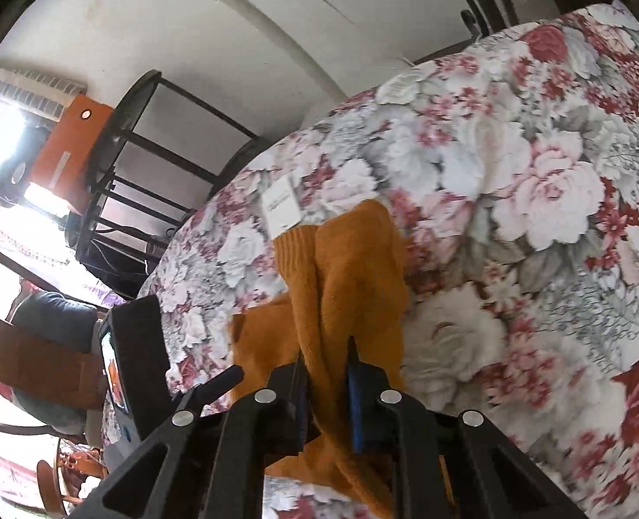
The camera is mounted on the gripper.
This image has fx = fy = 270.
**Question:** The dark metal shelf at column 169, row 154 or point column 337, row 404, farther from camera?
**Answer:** the dark metal shelf at column 169, row 154

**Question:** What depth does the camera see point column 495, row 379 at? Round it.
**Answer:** roughly 14 cm

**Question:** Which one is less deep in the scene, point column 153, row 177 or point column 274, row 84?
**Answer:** point column 274, row 84

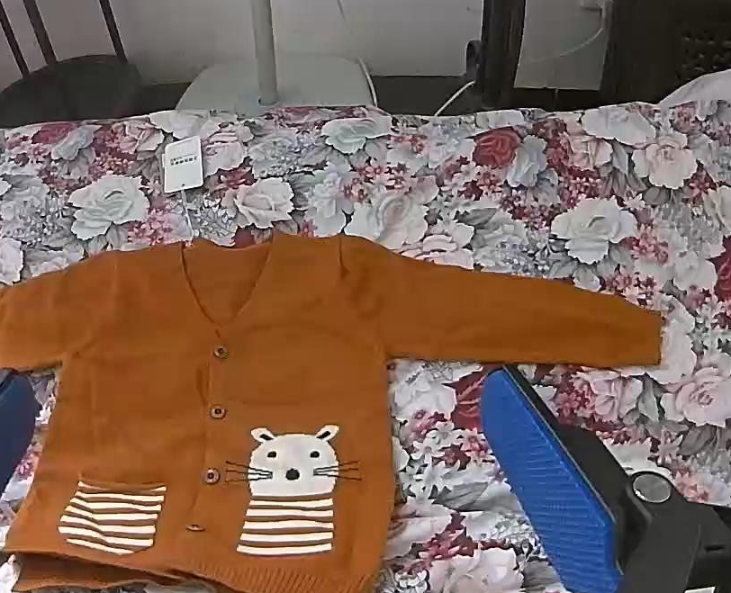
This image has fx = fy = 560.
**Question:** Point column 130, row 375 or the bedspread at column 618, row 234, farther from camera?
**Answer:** the bedspread at column 618, row 234

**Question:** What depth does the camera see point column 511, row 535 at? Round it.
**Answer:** roughly 38 cm

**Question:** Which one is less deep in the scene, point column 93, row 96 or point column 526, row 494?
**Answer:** point column 526, row 494

